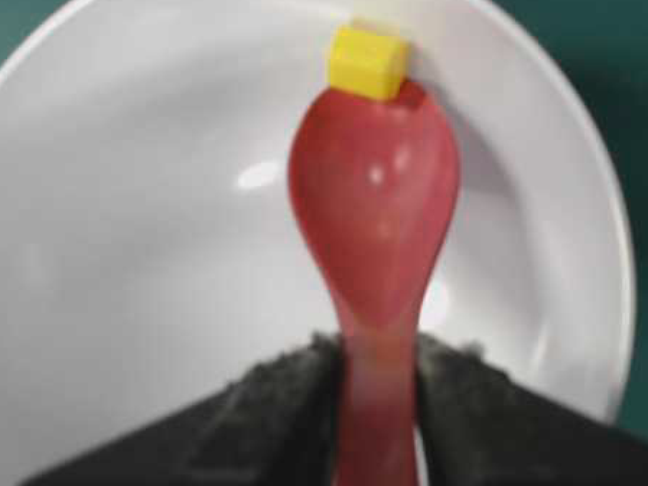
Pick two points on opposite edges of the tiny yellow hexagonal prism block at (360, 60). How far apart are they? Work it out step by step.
Actual span ≈ 1.6 cm
Edges: (330, 53), (407, 71)
Span in the image = √((407 - 330)² + (71 - 53)²) = 79 px
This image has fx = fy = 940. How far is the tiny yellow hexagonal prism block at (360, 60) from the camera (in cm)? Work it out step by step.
Depth = focal length × actual span / span in the image = 940 × 1.6 / 79 = 19.0 cm
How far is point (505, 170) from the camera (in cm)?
21.7
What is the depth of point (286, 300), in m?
0.249
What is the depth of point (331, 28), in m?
0.214
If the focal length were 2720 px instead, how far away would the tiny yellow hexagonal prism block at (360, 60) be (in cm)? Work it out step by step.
Depth = focal length × actual span / span in the image = 2720 × 1.6 / 79 = 55.1 cm
